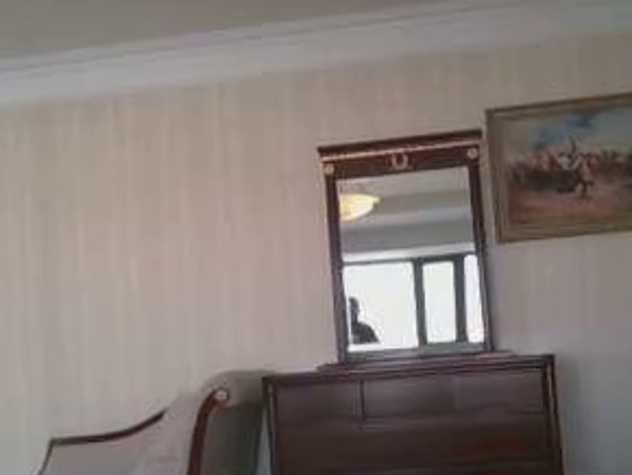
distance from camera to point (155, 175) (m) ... 4.1
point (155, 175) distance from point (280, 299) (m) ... 0.8
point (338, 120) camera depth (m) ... 4.0
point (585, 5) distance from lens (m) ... 3.8
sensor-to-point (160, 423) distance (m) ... 3.8
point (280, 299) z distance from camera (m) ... 3.9
